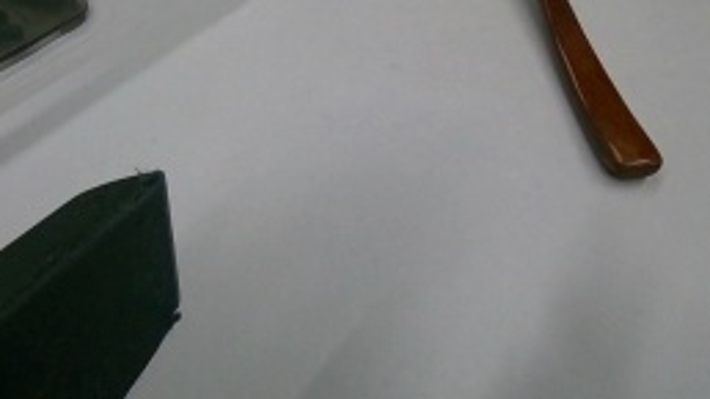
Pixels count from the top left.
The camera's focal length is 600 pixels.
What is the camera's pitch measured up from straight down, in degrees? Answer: 35
